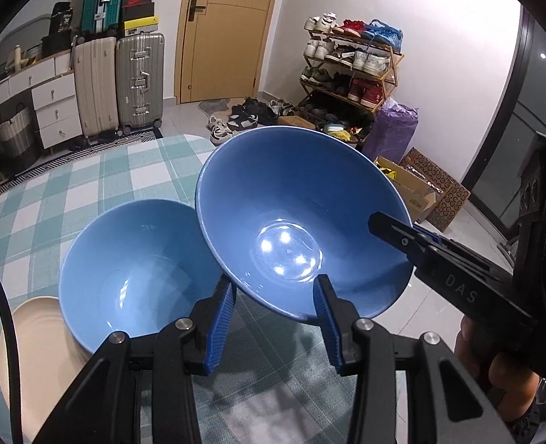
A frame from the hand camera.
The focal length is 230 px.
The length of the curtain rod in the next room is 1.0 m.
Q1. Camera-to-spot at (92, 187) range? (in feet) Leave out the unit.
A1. 1.4

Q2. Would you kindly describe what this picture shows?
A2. Black robotic grippers are at two blue bowls, one tilted in the air and one on a table with a checked cloth, in a room with suitcases, a door and a rack of shoes.

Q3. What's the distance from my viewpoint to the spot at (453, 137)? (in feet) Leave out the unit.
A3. 4.4

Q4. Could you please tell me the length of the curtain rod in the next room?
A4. 1.0 m

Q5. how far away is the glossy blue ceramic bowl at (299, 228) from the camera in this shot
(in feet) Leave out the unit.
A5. 0.7

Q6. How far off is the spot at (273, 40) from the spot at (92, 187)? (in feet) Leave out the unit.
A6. 10.7

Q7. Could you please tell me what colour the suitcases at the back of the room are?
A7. The suitcases are grey.

